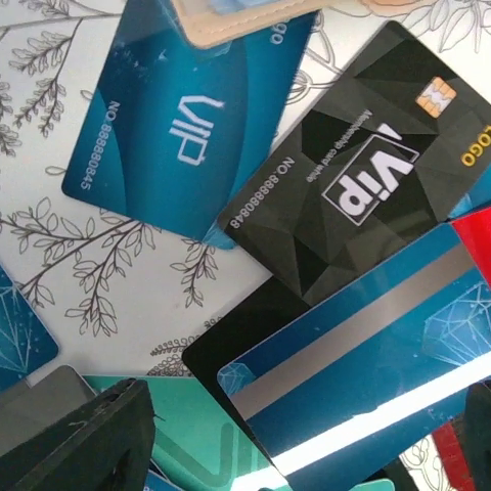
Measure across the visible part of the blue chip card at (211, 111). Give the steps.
Physical span ~ 5.3 cm
Edges: (101, 74), (273, 133)
Span in the image = sqrt((273 - 101)**2 + (133 - 74)**2) = 182 px
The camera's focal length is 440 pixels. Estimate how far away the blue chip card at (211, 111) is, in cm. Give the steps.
Distance from the camera = focal length * physical span / span in the image = 440 * 5.3 / 182 = 12.8 cm
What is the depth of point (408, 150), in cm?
13.8
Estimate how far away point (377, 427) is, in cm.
13.8
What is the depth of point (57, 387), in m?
0.129
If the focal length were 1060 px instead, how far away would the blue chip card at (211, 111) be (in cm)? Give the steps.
Distance from the camera = focal length * physical span / span in the image = 1060 * 5.3 / 182 = 30.9 cm
